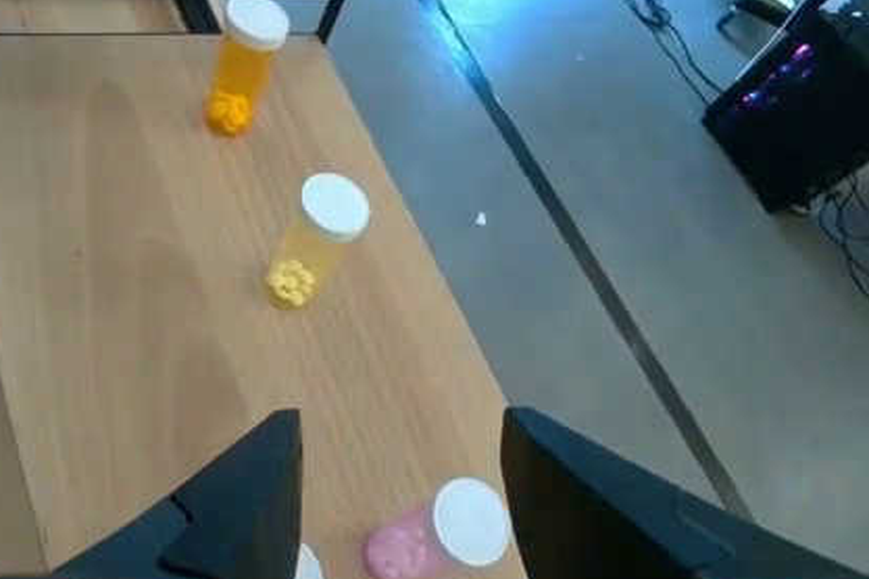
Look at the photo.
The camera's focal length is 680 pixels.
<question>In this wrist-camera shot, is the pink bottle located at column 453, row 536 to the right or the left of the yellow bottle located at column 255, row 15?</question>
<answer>Right.</answer>
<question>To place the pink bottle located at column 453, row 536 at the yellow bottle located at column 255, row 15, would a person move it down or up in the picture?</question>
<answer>Up.</answer>
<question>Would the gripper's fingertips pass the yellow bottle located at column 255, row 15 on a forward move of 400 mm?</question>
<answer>Yes.</answer>
